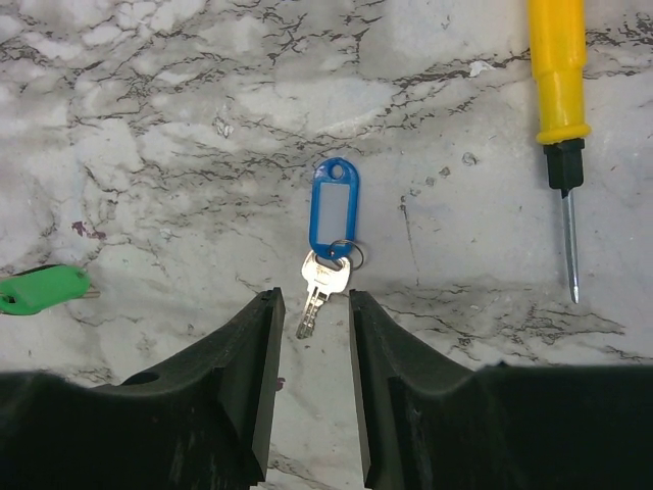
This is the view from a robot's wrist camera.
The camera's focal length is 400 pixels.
**If I poke the right side of the blue tag at <334, 201>, as seen in the image, does it move closer to the green-tagged key at <42, 288>?**
yes

**To open up the sideways distance to the green-tagged key at <42, 288>, should the arm shift right or left as seen by the wrist camera?**
right

